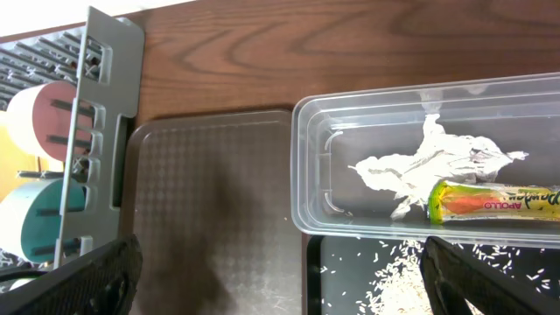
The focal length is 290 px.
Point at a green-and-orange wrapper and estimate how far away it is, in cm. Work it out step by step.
Pixel: (461, 201)
Opposite edges: (493, 184), (493, 218)
Size in the image = 218 - 184 = 34 px
Physical size: about 3.4 cm
Distance = focal length * physical size / size in the image = 290 * 3.4 / 34 = 29.0 cm
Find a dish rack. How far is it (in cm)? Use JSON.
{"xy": [88, 55], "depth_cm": 41.1}
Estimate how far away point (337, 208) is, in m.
0.353
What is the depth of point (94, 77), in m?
0.423
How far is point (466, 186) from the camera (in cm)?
28.6
